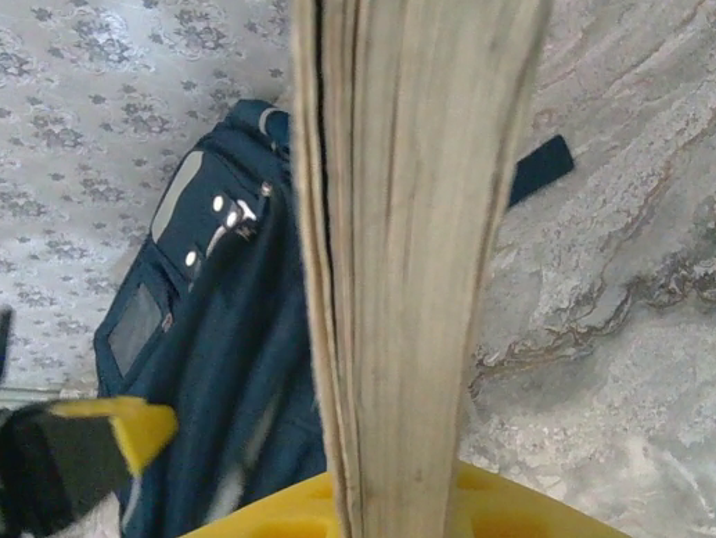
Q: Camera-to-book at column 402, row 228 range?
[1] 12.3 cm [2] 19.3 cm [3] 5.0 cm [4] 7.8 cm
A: 3
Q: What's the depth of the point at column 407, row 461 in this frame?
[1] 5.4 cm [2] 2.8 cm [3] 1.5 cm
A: 1
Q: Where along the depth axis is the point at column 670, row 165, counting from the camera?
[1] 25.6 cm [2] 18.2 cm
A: 1
